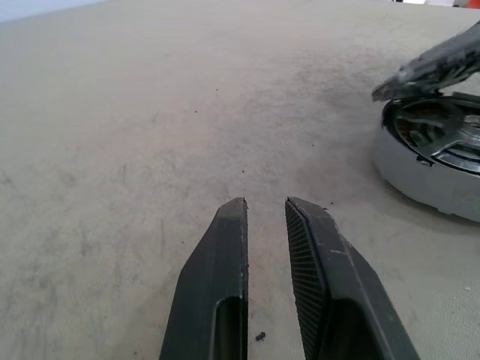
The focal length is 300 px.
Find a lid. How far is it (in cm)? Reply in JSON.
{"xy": [452, 61], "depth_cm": 15.1}
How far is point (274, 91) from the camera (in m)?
0.259
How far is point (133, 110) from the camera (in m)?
0.240
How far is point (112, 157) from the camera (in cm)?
19.0
